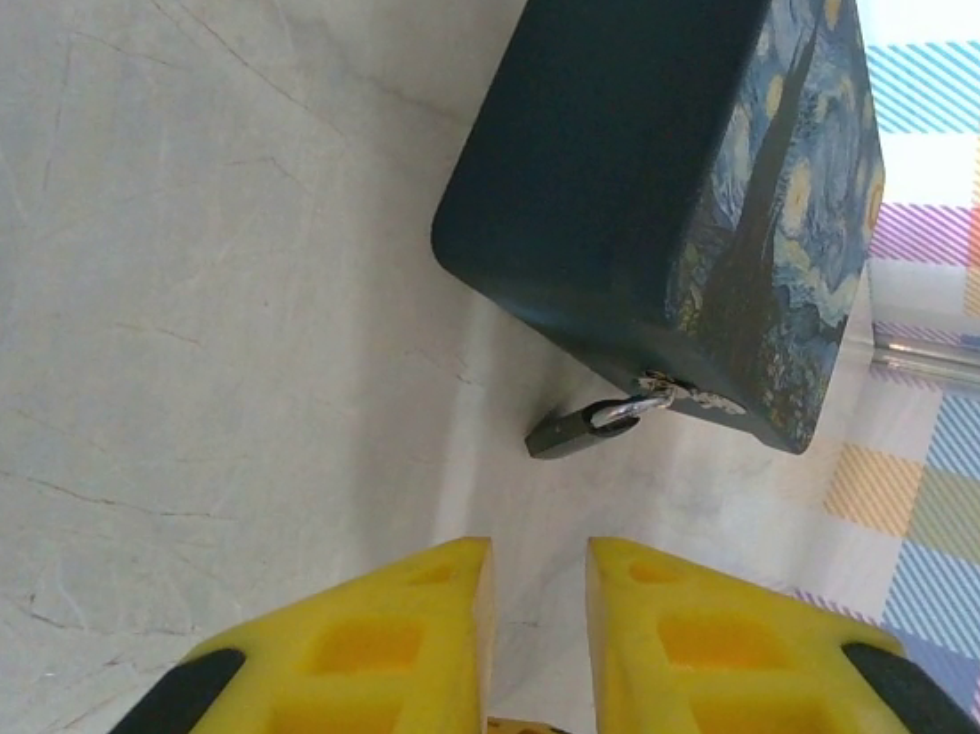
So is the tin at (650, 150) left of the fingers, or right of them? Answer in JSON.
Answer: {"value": "right"}
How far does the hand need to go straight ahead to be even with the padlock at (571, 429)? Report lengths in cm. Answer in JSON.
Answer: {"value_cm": 12.5}
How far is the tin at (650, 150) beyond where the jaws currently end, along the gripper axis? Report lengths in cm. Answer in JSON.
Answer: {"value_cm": 9.4}
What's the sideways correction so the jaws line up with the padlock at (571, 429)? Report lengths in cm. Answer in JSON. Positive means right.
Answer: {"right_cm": 1.2}
